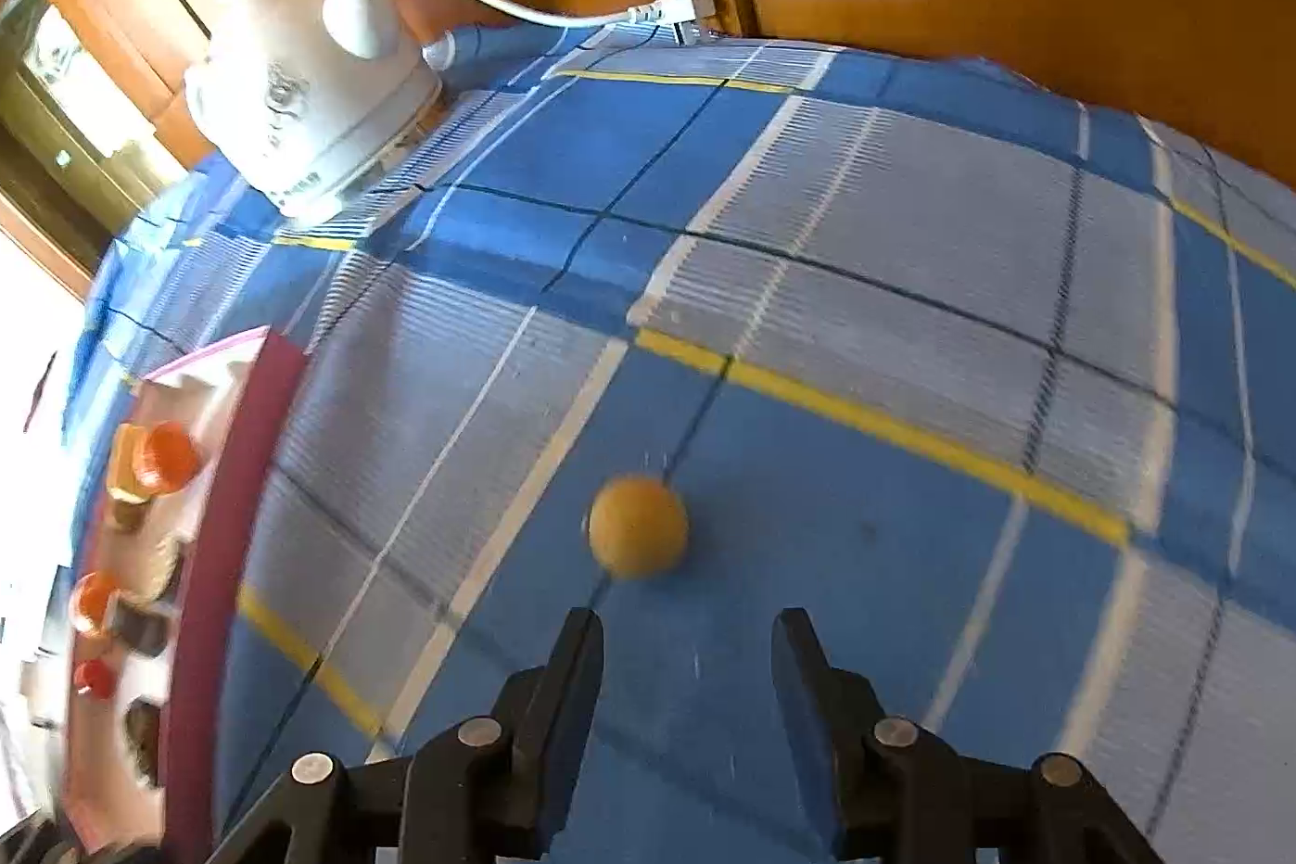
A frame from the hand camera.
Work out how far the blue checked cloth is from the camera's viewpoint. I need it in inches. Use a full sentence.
Along the camera's viewing axis, the blue checked cloth is 6.3 inches out.
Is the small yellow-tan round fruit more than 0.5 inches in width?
yes
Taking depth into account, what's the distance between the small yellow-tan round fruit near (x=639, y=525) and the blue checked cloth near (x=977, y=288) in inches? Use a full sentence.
As the crow flies, the small yellow-tan round fruit to the blue checked cloth is 5.1 inches.
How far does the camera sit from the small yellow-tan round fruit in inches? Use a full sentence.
The distance from the camera to the small yellow-tan round fruit comes out to 5.5 inches.
